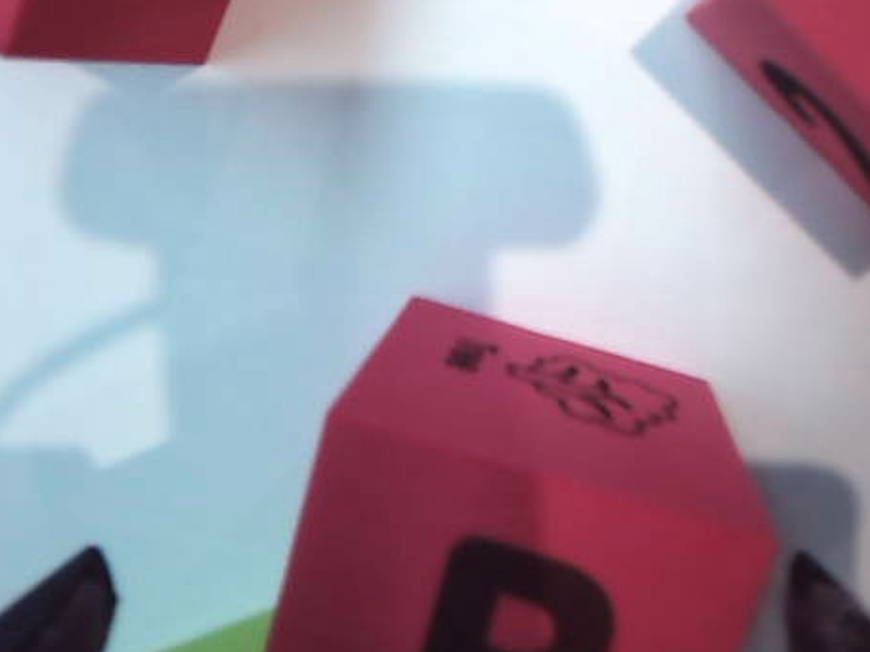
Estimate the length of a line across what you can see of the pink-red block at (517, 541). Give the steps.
Physical size ≈ 5.0 cm
Edge pixels: (311, 487), (756, 605)
Apparent size = √((756 - 311)² + (605 - 487)²) = 460 px
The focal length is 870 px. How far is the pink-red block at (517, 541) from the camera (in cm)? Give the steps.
Depth = focal length · physical size / apparent size = 870 · 5.0 / 460 = 9.5 cm
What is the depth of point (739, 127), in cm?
13.5
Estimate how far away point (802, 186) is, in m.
0.14
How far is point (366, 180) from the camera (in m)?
0.14
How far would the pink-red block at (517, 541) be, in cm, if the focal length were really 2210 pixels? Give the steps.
Depth = focal length · physical size / apparent size = 2210 · 5.0 / 460 = 24.0 cm
